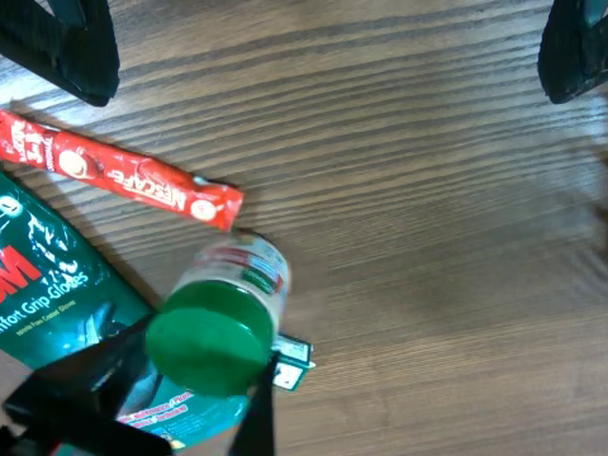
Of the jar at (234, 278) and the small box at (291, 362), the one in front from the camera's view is the jar.
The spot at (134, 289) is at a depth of 31.2 centimeters.
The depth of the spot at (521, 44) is 21.2 centimeters.
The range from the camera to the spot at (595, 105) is 22.3 centimeters.
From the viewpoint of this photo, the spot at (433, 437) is 37.6 centimeters away.
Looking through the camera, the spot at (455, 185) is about 25.3 centimeters away.
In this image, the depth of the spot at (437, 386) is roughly 34.3 centimeters.
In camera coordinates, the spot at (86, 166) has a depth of 25.5 centimeters.
